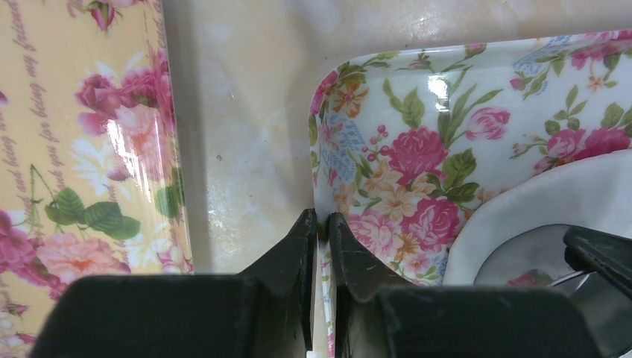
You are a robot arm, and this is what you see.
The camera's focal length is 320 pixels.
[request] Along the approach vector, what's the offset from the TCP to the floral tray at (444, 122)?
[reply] 2.7 cm
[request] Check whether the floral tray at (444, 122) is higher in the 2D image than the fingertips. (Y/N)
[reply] Y
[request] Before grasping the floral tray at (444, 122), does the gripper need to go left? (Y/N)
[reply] N
